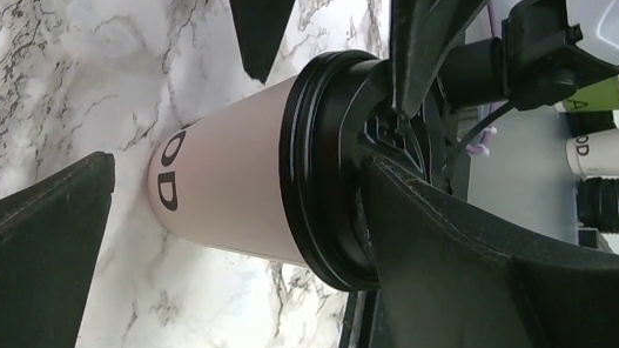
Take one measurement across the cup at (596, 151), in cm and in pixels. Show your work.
Actual size ≈ 6.9 cm
Opposite edges: (596, 132), (597, 175)
Size in the image = √((597 − 596)² + (175 − 132)²) = 43 px
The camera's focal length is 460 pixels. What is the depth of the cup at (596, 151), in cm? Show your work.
Distance = focal length × actual size / size in the image = 460 × 6.9 / 43 = 73.8 cm
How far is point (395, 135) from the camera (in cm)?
16.5
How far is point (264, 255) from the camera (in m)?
0.17
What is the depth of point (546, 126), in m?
0.71
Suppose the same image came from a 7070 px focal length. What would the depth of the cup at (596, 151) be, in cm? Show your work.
Distance = focal length × actual size / size in the image = 7070 × 6.9 / 43 = 1134.5 cm
